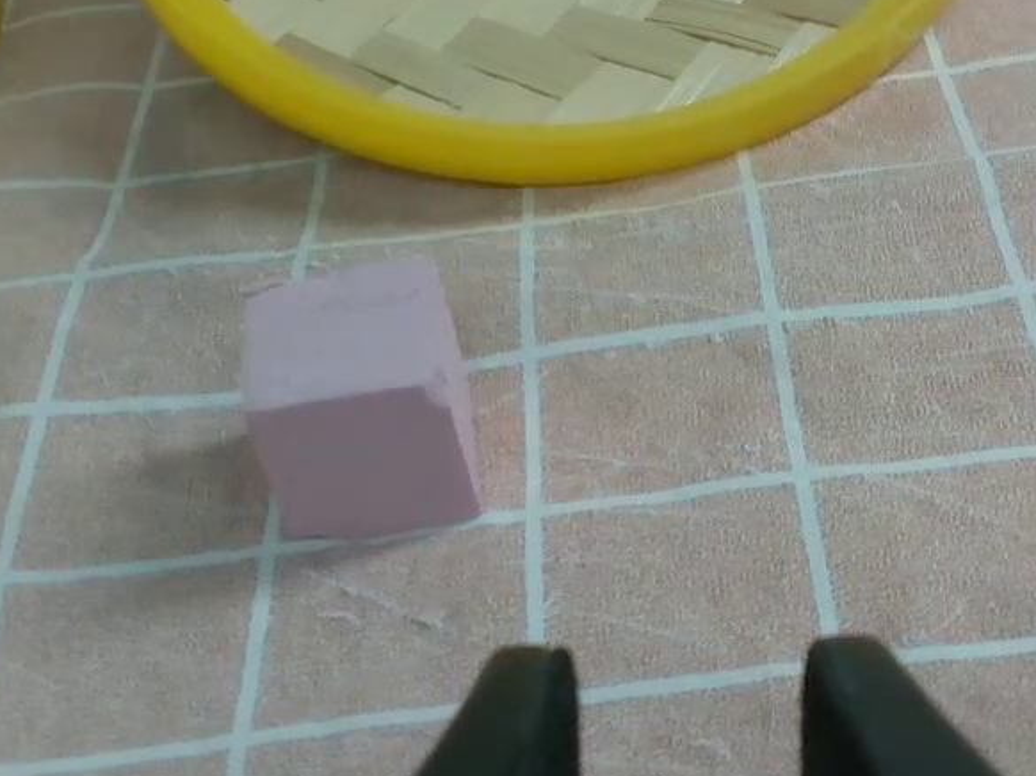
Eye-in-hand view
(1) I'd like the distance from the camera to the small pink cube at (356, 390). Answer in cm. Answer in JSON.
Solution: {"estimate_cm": 26.3}
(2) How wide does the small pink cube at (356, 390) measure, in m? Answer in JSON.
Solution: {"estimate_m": 0.036}
